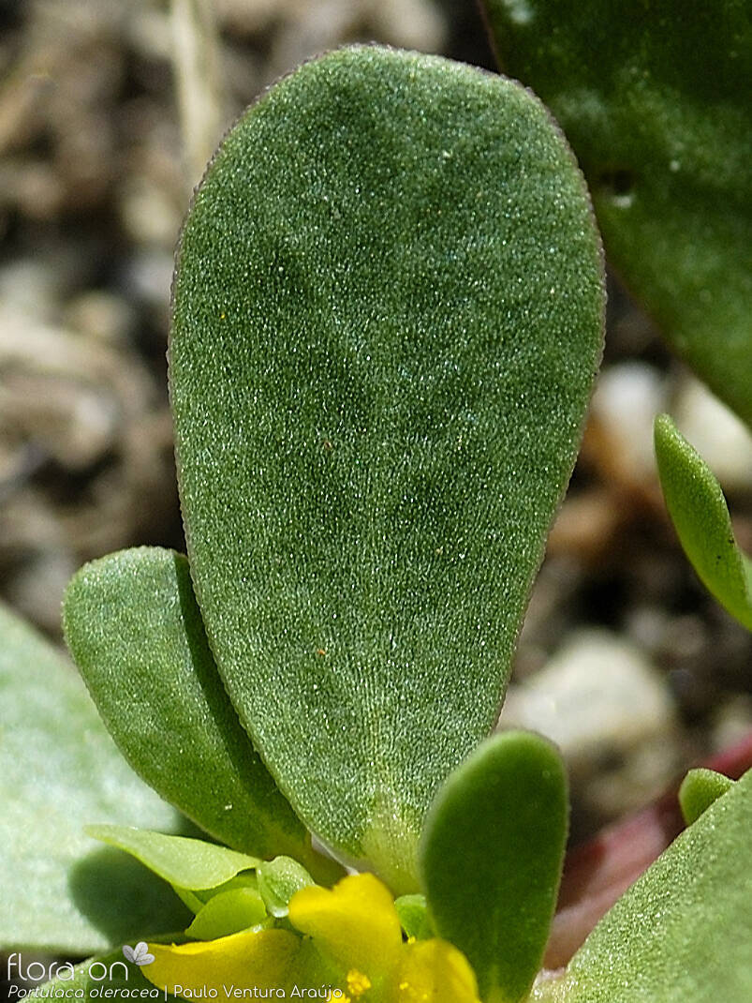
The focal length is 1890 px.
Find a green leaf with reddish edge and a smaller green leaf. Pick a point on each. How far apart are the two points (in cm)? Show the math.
Green leaf with reddish edge: at (380, 420), depth ≈ 4.8 cm
Smaller green leaf: at (174, 700), depth ≈ 4.9 cm
Offset across the image ≈ 0.9 cm
Depth offset = 4.9 - 4.8 = 0.1 cm
Straight-line distance = √(offset across the image² + depth offset²) = √(0.9² + 0.1²) = 0.9 cm
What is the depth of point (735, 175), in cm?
5.7
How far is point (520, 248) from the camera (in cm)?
4.7
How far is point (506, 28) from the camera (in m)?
0.055
